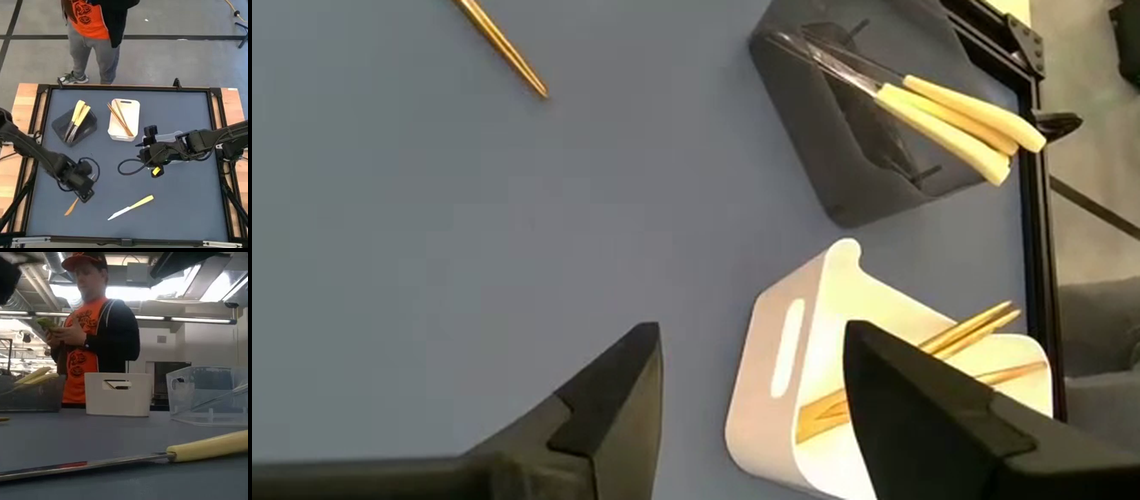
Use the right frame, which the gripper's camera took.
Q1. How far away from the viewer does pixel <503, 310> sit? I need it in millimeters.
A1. Approx. 300 mm

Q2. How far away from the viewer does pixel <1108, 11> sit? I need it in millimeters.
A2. Approx. 3073 mm

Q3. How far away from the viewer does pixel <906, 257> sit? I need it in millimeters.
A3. Approx. 457 mm

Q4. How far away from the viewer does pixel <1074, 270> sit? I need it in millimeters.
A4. Approx. 2135 mm

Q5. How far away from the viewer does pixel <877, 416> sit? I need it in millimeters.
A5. Approx. 89 mm

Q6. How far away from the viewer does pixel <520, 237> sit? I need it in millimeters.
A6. Approx. 316 mm

